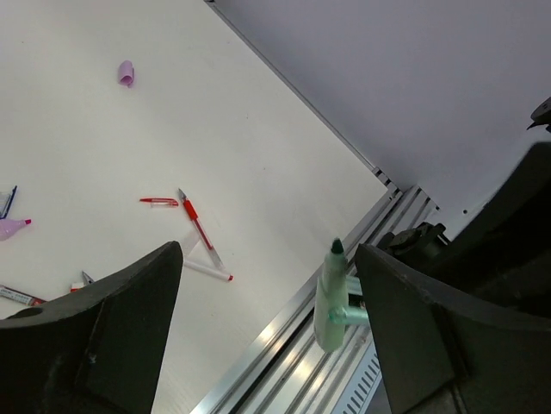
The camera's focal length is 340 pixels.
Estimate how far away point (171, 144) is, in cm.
52.9
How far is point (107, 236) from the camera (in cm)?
41.1
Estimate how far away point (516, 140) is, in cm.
63.6
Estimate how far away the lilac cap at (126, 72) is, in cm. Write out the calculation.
Actual size ≈ 4.3 cm
Edge pixels: (126, 60), (126, 86)
Apparent size = 86 - 60 = 26 px
Depth = focal length × actual size / apparent size = 340 × 4.3 / 26 = 56.2 cm
